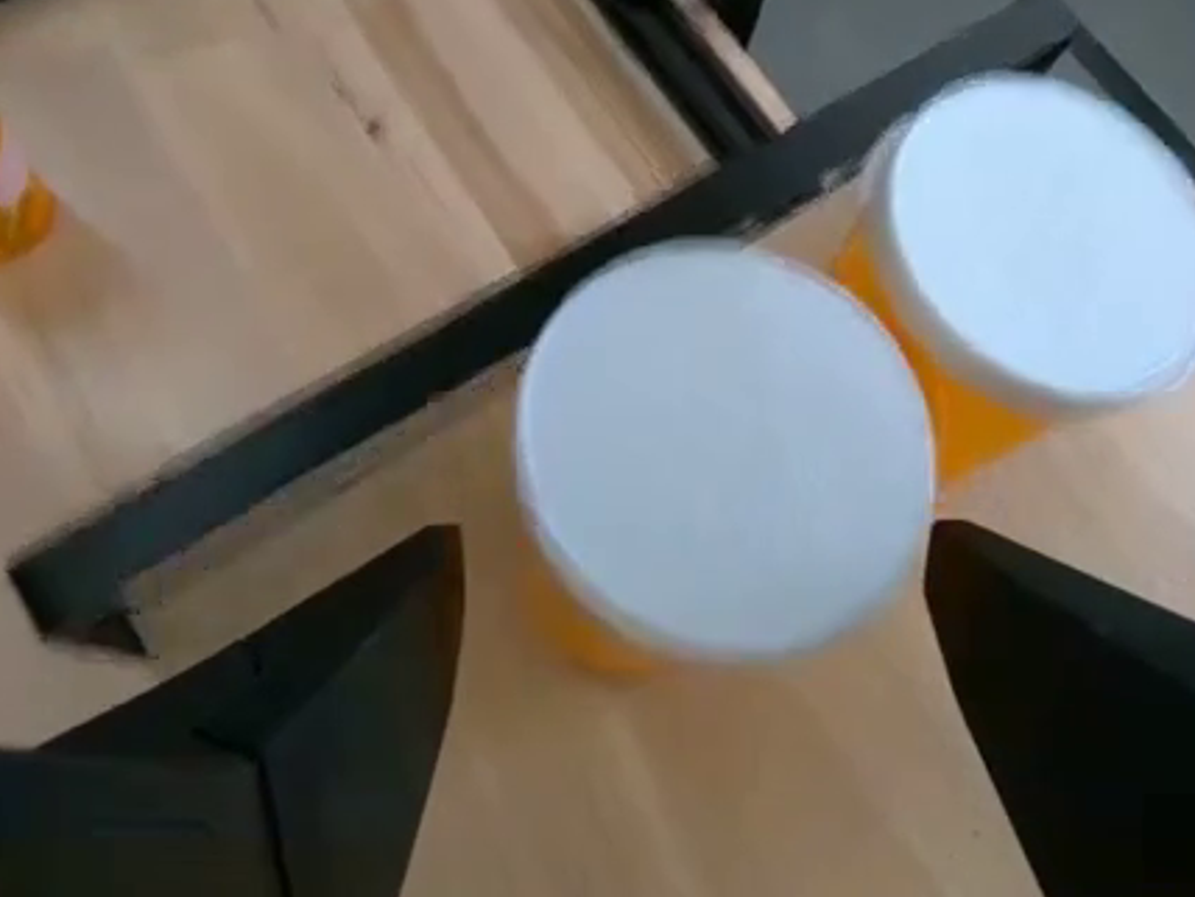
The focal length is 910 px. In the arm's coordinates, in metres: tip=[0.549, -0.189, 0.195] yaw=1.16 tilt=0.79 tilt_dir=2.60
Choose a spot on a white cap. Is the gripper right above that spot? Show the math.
White cap: pixel (727, 445)
Spot straight below the gripper: (711, 554)
Gap right in the image ~ -0.003 m
Gap up in the image ~ 0.005 m
Image right, in the arm's axes = (cos(yaw), sin(yaw)) = (cos(1.16), sin(1.16)) = (0.399, 0.917)
Image up, in the arm's axes = (-sin(yaw), cos(yaw)) = (-0.917, 0.399)
Move = gap right * image right + gap up * image up = -0.003 * (0.399, 0.917) + 0.005 * (-0.917, 0.399) = (-0.006, -0.001) m
Goal = tip + move = (0.549, -0.189) + (-0.006, -0.001) = (0.543, -0.190) m
Distance to move = sqrt((-0.006)**2 + (-0.001)**2) = 0.006 m
Lined up (within 0.02 m)? 0.006 < 0.02, so yes
